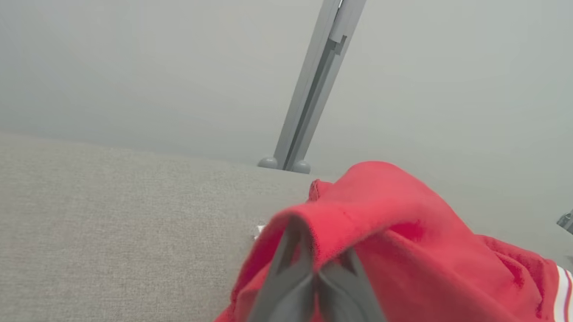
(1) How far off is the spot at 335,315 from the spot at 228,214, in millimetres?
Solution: 250 millimeters
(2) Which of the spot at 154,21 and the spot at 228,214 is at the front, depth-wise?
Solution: The spot at 228,214
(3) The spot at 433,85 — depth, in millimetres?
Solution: 721 millimeters
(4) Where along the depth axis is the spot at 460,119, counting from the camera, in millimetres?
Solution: 777 millimeters
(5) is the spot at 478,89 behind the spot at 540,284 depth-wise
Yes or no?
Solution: Yes
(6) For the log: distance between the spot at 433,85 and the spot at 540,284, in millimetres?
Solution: 515 millimeters
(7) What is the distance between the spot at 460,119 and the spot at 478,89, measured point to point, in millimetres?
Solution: 72 millimeters
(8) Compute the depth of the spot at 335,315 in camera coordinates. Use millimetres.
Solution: 70 millimeters
